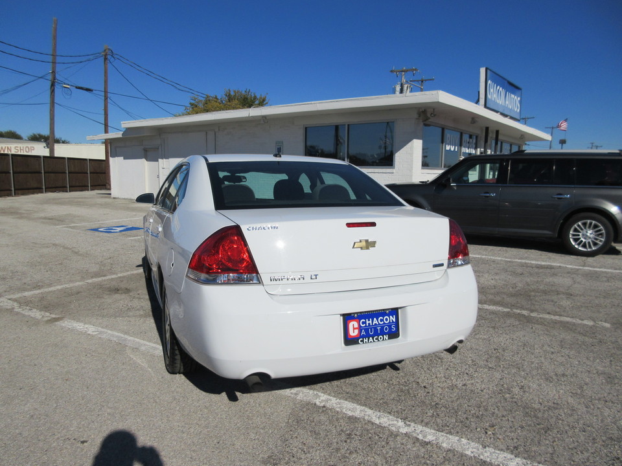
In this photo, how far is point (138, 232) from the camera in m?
10.2

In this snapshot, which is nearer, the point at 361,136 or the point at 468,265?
the point at 468,265

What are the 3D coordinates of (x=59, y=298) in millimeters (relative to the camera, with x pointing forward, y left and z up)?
(4965, 2784, -729)

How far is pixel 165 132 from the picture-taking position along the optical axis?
1855 cm

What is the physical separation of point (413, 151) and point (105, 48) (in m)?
25.2

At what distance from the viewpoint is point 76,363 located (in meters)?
3.30

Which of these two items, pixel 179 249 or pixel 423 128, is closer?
pixel 179 249

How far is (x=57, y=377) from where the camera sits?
121 inches

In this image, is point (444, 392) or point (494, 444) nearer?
point (494, 444)

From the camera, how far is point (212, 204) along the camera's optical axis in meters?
2.87

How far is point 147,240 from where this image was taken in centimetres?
495

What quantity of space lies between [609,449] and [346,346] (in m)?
1.47

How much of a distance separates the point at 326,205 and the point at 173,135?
16.7 meters

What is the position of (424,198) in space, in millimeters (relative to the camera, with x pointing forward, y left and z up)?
(8703, -2211, 674)

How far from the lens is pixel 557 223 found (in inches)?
302

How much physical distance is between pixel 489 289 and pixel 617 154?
4129mm

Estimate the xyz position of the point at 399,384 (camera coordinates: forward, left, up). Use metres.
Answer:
(3.02, -0.60, -1.03)

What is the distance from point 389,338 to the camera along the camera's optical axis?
99.7 inches

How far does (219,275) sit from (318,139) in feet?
39.4

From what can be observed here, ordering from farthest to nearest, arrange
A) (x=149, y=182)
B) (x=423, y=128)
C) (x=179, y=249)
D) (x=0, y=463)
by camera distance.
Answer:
(x=149, y=182) → (x=423, y=128) → (x=179, y=249) → (x=0, y=463)

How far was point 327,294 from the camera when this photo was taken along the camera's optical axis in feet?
8.07

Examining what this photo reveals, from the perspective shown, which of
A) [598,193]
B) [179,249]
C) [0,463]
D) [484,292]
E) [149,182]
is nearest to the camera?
[0,463]

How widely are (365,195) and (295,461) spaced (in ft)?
6.42
